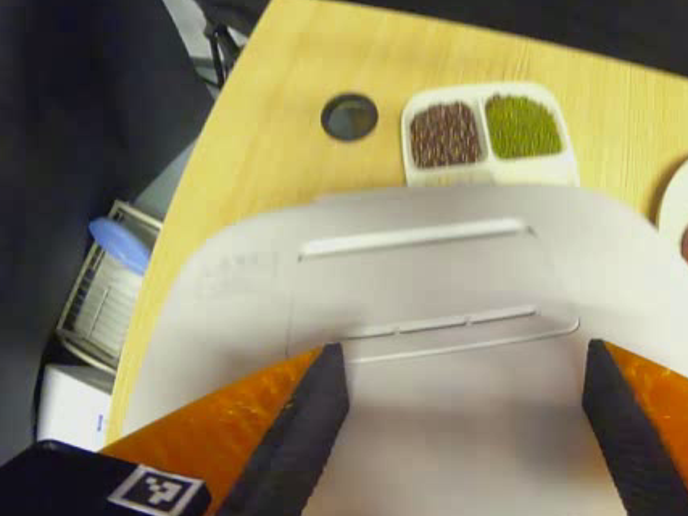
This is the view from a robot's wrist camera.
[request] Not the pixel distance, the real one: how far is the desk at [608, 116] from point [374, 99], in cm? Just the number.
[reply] 23.6
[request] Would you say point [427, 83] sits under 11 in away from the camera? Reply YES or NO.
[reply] NO
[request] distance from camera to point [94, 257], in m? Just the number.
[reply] 1.081
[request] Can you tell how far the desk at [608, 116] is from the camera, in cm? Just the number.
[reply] 44.0
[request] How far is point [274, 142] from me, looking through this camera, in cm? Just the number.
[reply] 48.5
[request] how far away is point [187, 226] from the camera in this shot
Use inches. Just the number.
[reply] 19.0
